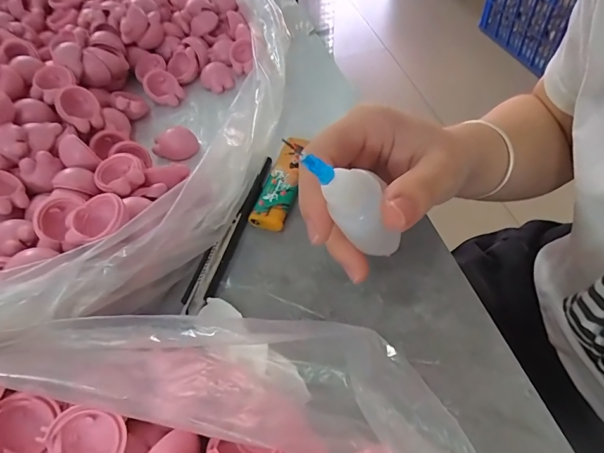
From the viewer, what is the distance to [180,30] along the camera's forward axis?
38.5 cm

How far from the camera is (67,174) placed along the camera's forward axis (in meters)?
0.25

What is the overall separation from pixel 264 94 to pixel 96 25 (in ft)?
0.55

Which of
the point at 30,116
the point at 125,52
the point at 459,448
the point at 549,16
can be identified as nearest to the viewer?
the point at 459,448

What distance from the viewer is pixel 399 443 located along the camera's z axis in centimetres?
15.2

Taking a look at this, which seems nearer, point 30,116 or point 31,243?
point 31,243

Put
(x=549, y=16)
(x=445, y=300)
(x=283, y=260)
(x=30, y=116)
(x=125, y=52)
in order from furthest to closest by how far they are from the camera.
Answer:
(x=549, y=16) → (x=125, y=52) → (x=30, y=116) → (x=283, y=260) → (x=445, y=300)

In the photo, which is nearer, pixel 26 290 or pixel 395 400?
pixel 395 400

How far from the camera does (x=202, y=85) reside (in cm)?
35.7

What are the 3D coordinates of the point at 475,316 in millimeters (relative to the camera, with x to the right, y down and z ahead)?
(96, 50, 218)

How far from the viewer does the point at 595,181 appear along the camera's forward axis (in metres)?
0.26

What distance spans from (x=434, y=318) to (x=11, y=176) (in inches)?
10.72

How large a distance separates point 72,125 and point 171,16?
0.18 metres

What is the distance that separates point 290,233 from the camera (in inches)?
10.26

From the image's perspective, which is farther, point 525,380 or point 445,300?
point 445,300

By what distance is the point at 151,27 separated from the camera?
0.35 m

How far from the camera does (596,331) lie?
0.823 ft

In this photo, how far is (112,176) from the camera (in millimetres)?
261

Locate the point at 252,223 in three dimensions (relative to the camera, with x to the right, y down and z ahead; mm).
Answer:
(-33, -2, 262)

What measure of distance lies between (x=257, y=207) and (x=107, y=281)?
0.10m

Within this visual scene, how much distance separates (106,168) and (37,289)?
0.10 m

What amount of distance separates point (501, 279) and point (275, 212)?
0.804 feet

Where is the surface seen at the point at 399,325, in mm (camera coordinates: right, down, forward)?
(53, 55, 218)
